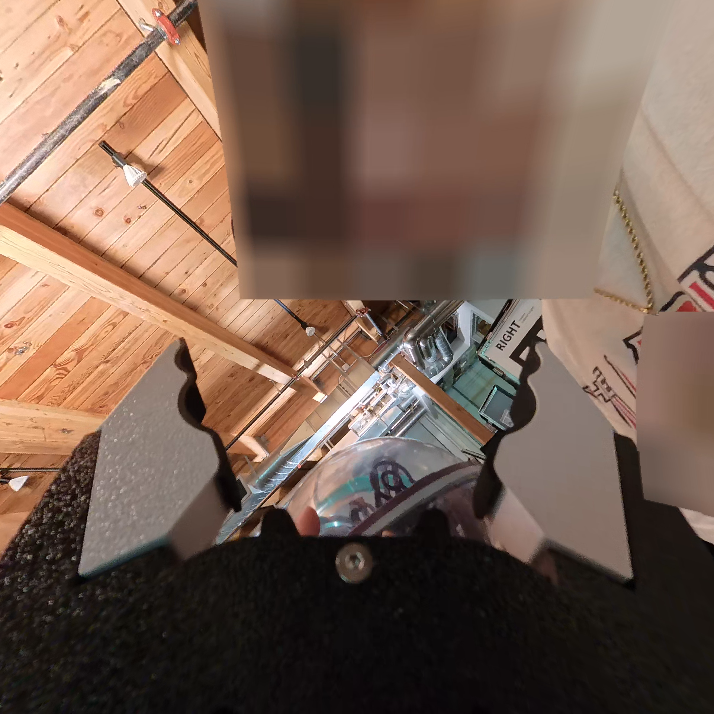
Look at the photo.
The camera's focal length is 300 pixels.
What's the depth to the spot at [111, 319], in metres? Round it.
2.3 metres
which is deeper the spot at [107, 357] or the spot at [605, 515]
the spot at [107, 357]
Report the depth value at the spot at [51, 329]. In metres, please. Round it.
2.1 metres
Taking depth into account, what's the distance between the spot at [200, 485] and the spot at [51, 329], in metres? Round it.
2.9 metres
How far away does the spot at [185, 170] sit from the point where this was shot, in metres? Round it.
2.0 metres
I'd like to know the distance between the spot at [185, 170] and the spot at [506, 469]. In metres, please. Round it.
2.6 metres
Distance, the spot at [605, 515] to the spot at [111, 319], in metres? Round it.
2.9 metres
